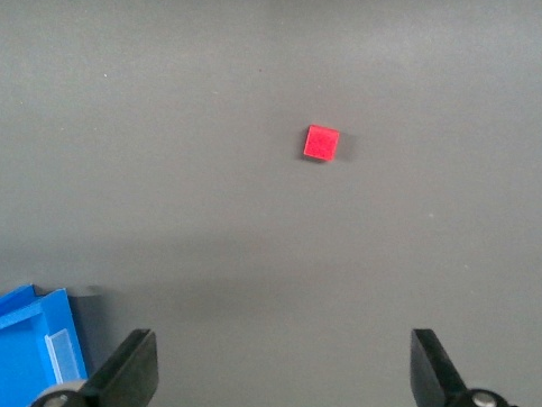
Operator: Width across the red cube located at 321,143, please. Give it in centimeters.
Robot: 4.0 cm
